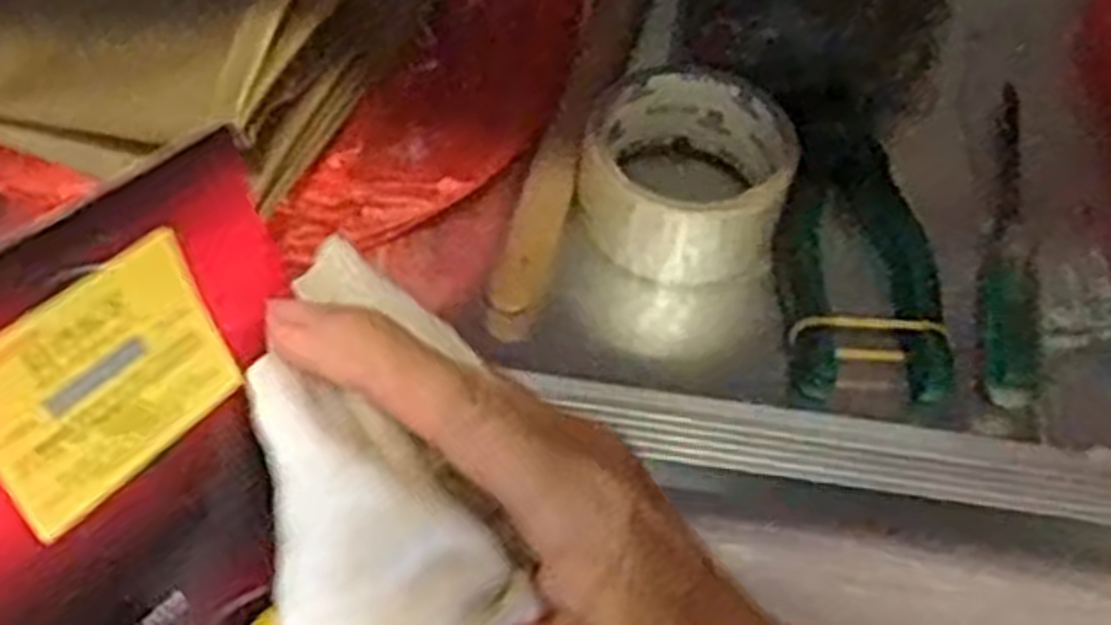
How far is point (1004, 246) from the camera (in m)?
0.52
